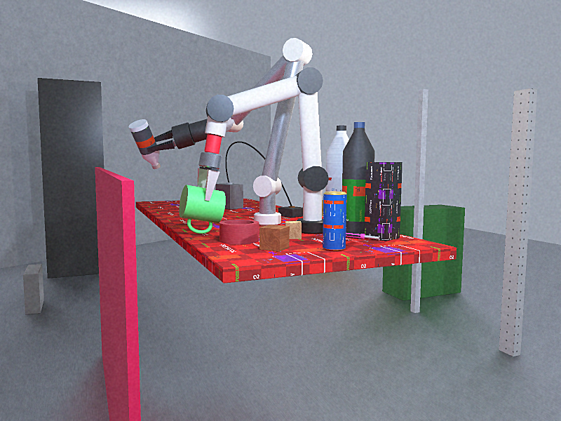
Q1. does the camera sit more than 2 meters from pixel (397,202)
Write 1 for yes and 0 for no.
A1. 0

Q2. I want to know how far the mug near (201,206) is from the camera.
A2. Around 1.23 meters.

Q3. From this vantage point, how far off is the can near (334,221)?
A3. Around 1.04 meters.

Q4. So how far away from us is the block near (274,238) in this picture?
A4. Around 1.05 meters.

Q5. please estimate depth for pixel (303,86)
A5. Around 1.25 meters.

